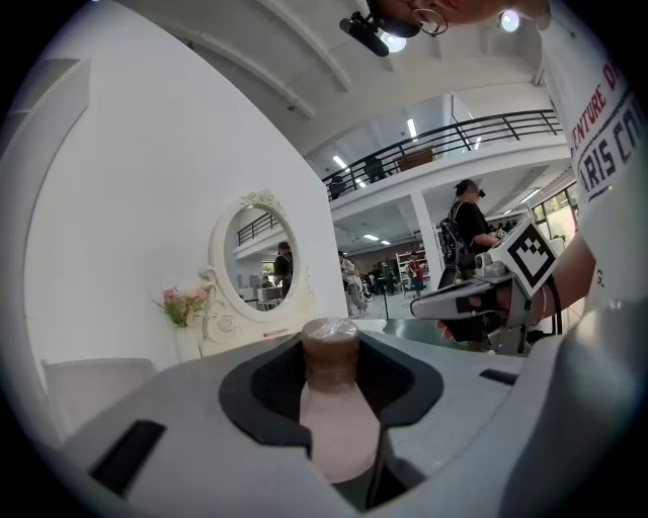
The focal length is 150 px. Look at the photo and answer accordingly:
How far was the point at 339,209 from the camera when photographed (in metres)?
3.49

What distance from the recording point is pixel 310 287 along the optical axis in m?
1.00

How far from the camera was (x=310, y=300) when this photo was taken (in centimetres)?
97.4

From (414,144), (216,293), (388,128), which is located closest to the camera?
(216,293)

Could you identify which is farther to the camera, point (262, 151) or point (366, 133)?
point (366, 133)

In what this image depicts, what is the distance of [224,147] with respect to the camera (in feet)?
2.08

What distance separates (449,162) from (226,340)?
153.07 inches

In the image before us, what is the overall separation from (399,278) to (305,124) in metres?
5.87

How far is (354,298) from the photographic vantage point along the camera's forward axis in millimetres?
3336

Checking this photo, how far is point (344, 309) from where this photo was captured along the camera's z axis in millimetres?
1375

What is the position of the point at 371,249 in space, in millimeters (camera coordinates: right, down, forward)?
(1706, -346, 5548)

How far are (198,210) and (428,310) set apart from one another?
80.5 cm

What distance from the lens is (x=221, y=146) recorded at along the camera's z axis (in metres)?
0.62

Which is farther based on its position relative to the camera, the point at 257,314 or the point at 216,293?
the point at 257,314

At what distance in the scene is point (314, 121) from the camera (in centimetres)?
351.0

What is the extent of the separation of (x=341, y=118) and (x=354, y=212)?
2884 mm

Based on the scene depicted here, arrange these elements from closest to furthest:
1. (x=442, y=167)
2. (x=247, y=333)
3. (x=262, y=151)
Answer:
1. (x=247, y=333)
2. (x=262, y=151)
3. (x=442, y=167)

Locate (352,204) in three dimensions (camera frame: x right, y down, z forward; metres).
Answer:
(0.623, -1.218, 3.314)

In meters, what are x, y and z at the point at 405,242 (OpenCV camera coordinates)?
(2.942, -0.602, 5.217)

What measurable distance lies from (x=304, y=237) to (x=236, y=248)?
0.49 metres

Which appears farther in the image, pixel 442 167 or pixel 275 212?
pixel 442 167

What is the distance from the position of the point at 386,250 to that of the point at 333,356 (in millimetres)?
5898

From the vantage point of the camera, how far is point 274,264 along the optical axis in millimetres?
861
